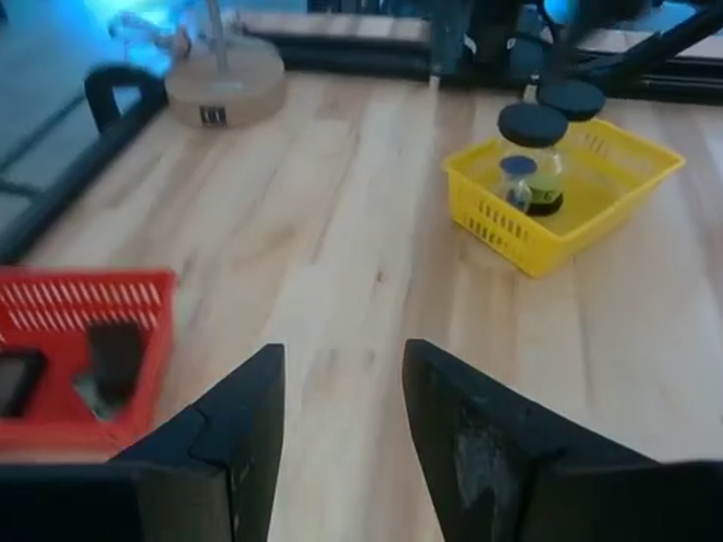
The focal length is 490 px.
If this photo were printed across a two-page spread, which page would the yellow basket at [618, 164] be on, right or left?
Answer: right
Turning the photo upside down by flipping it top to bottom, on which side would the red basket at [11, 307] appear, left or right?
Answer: left
